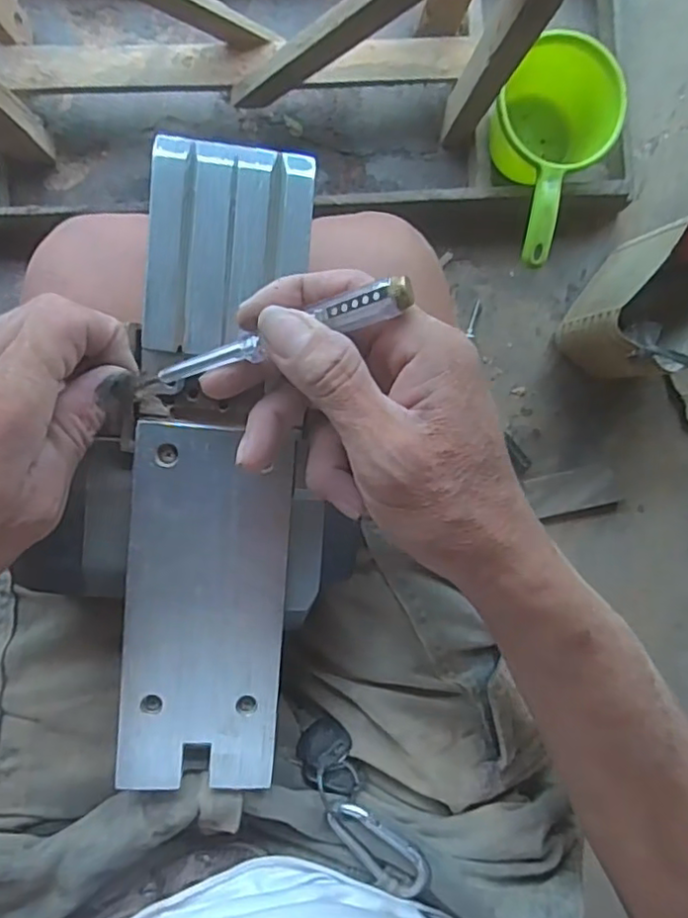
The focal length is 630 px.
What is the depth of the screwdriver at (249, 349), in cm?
26.4
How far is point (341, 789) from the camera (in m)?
0.33
